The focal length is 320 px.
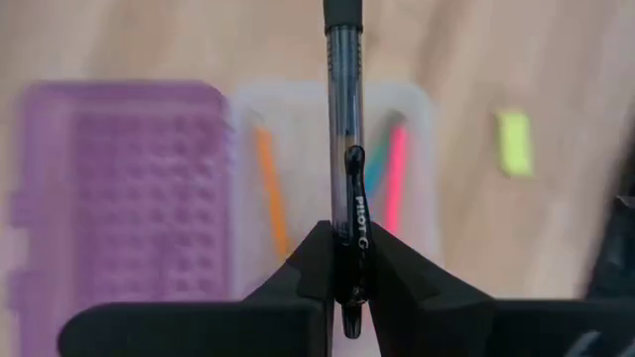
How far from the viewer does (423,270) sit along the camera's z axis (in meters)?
0.070

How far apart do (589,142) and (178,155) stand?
1.062 ft

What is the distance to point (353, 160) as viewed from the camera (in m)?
0.087

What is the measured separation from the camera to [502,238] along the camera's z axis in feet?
0.829

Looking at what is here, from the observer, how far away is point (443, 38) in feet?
0.820

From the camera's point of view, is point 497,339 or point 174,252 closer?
point 497,339

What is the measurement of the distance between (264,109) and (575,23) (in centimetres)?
26.1

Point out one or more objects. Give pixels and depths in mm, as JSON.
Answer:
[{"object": "pink pencil", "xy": [394, 178], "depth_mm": 245}, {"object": "black pen", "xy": [345, 158], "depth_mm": 88}, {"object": "orange pencil", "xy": [270, 188], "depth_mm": 236}]

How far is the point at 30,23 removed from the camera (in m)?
0.228

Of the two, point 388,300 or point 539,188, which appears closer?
point 388,300

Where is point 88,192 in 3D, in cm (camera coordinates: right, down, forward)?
(-16.3, 0.8, 22.4)

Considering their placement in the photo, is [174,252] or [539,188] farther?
[539,188]

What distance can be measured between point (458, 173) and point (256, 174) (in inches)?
6.13

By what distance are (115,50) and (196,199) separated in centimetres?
12.5

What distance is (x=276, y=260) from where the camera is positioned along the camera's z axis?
0.237 m

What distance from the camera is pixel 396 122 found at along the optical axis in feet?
0.809

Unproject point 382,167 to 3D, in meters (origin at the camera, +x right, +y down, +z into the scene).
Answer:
(0.048, -0.011, 0.244)

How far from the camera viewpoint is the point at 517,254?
25.3 cm
